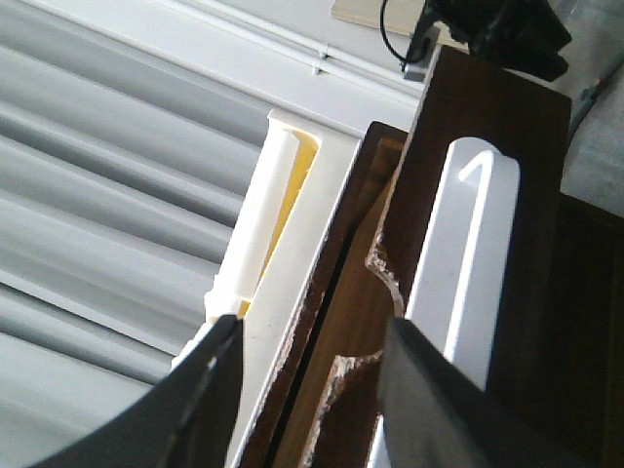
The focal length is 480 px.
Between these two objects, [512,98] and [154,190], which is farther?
[154,190]

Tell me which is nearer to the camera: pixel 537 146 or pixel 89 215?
pixel 537 146

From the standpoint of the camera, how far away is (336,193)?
13.29 inches

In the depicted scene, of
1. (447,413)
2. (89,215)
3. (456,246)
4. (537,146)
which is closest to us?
(447,413)

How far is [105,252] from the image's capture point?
82.8 cm

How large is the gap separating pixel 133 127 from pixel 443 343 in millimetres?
925

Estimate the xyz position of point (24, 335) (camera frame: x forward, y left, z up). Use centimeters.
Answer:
(76.2, 45.2, -19.0)

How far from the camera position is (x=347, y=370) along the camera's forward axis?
0.606 ft

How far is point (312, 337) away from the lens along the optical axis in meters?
0.286

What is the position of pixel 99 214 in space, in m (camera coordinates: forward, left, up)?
(0.893, 0.393, -0.001)

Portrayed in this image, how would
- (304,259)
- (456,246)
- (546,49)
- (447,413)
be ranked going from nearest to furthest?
(447,413), (456,246), (304,259), (546,49)

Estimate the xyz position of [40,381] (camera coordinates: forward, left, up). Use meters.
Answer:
(0.728, 0.408, -0.251)

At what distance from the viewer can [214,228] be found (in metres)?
0.891

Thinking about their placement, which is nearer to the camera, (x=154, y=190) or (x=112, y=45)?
(x=154, y=190)

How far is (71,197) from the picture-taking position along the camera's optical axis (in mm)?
893

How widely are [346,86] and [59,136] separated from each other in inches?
23.84

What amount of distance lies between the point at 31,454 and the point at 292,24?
990mm

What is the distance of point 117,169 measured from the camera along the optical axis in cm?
93.4

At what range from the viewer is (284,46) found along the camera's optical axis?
1111 mm

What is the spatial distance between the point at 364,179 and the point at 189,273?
0.559 metres

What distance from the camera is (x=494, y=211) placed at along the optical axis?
7.34 inches

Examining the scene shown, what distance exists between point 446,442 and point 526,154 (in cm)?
20.4

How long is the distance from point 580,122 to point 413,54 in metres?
0.204
